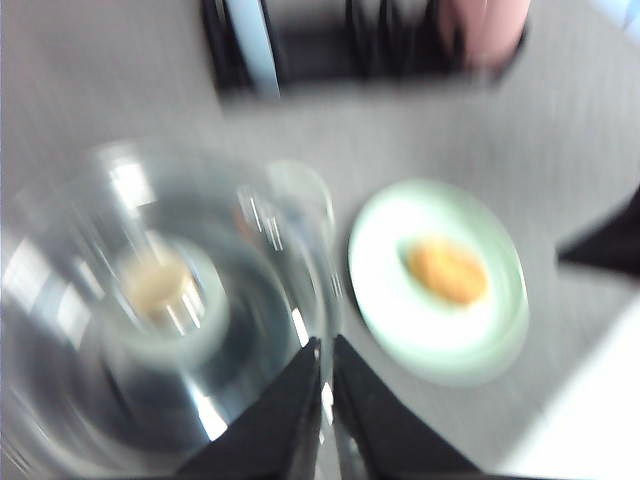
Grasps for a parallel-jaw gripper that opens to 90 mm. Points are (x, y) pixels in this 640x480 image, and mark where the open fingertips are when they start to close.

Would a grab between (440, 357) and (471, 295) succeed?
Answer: No

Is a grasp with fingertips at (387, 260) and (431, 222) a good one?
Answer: No

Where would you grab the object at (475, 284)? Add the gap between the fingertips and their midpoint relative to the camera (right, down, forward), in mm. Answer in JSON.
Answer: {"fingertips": [[425, 307], [458, 248]], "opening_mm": 86, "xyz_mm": [121, 41, 499]}

